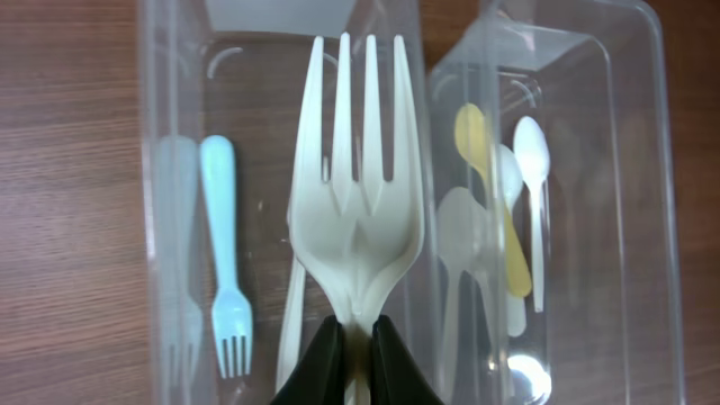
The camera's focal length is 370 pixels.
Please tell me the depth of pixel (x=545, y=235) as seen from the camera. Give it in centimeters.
32.4
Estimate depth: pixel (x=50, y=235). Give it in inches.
9.0
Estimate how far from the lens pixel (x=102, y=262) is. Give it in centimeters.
23.4
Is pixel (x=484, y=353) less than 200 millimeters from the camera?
No
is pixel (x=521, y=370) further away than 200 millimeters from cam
Yes
